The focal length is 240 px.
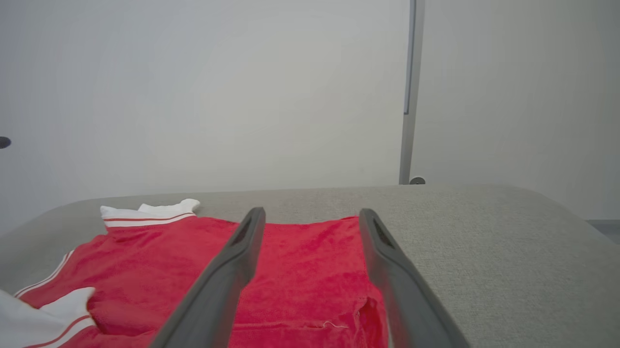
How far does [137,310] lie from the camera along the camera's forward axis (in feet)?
0.733

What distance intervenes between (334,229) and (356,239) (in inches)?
1.19

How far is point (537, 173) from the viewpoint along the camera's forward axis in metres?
0.632

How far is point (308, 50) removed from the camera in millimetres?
528

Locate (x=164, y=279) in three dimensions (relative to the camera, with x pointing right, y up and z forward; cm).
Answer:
(-16.3, -10.0, 26.5)

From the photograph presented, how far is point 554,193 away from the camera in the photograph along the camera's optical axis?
0.648m

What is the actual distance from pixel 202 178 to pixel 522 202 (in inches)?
29.84

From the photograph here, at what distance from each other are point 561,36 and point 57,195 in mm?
1584

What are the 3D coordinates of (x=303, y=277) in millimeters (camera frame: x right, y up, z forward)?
(-7, -90, 247)

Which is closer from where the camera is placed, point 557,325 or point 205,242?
point 557,325

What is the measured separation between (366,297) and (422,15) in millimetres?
559

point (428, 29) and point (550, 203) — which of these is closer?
point (550, 203)

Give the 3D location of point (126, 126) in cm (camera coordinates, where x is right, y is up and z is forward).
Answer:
(-53.0, 18.8, 67.8)

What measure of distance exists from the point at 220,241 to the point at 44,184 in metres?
1.020

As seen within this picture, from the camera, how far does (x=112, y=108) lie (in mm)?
658

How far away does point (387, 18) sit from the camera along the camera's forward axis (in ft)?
1.578

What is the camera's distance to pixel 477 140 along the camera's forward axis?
61.5 cm

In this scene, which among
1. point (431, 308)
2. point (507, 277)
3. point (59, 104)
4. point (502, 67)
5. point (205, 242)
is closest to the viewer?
point (431, 308)

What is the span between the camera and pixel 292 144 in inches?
25.09

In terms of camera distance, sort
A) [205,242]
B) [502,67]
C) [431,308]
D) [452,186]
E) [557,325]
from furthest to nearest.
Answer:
[502,67]
[452,186]
[205,242]
[557,325]
[431,308]

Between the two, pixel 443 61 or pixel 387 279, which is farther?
pixel 443 61

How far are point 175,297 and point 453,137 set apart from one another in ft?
2.252

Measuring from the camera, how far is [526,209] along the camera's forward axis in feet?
1.095
